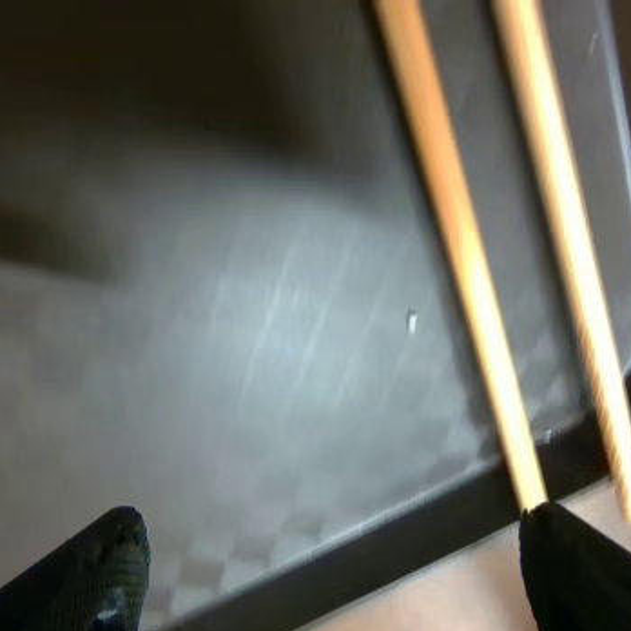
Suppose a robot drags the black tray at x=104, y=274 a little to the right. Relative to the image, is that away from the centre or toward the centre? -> Toward the centre.
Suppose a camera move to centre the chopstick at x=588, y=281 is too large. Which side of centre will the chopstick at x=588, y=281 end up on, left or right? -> Left.
